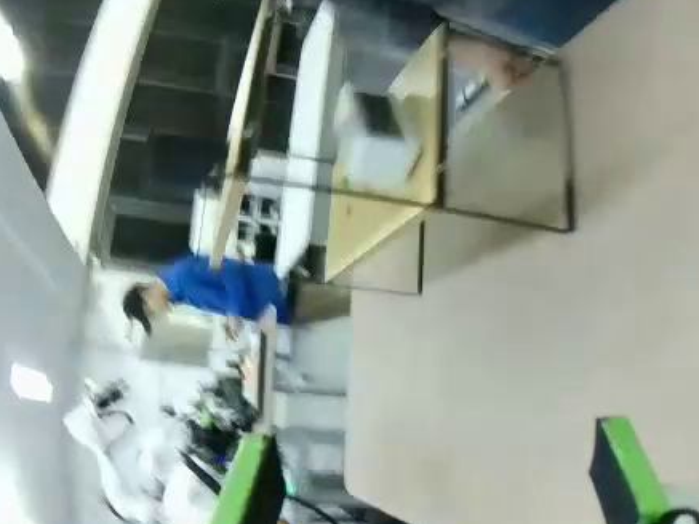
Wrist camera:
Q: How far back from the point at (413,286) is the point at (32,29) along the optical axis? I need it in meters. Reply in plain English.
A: By about 4.40 meters.
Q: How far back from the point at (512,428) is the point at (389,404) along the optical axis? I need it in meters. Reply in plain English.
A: By about 0.39 meters.
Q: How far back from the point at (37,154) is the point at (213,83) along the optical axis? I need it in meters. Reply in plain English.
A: By about 1.11 meters.
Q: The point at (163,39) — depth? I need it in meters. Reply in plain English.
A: I'd say 6.70 meters.
